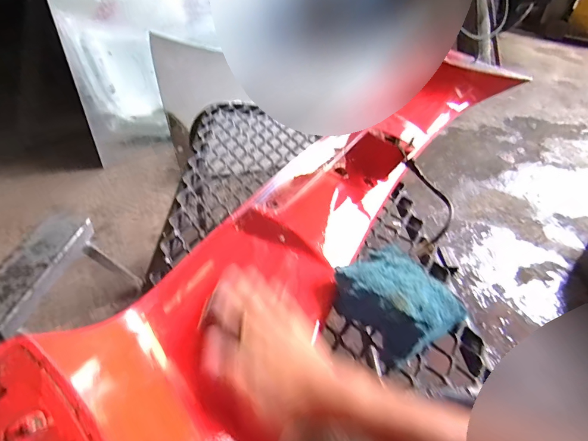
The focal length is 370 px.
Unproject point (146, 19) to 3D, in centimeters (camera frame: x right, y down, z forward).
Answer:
(-60.9, -82.6, 151.0)

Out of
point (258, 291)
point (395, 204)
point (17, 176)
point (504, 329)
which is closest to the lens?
point (258, 291)

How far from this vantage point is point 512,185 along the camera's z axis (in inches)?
72.29

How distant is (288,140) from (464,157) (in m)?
1.641

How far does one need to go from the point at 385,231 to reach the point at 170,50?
897 mm

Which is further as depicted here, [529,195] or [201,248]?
[529,195]

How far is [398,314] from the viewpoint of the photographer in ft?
1.137

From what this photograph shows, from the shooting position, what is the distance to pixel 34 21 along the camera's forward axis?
1.484m

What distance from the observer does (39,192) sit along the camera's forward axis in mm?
1385

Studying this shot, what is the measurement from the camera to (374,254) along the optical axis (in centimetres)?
42.5

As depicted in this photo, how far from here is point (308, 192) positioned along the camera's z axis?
0.509m

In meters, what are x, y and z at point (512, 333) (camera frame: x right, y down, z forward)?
(0.641, 0.331, 1.074)

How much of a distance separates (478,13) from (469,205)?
49.64 inches

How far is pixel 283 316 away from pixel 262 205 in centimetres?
17.5

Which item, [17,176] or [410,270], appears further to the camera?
[17,176]

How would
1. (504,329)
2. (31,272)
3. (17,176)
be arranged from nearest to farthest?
(31,272) → (504,329) → (17,176)

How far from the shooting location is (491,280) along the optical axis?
1.243m

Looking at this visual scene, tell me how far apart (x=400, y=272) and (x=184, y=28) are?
161.2 cm

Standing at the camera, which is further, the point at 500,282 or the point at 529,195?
the point at 529,195

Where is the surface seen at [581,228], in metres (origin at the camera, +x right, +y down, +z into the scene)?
(1.236, 0.035, 1.573)

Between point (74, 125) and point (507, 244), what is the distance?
1.887m

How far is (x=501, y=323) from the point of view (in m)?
1.105

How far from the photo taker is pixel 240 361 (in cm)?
27.5
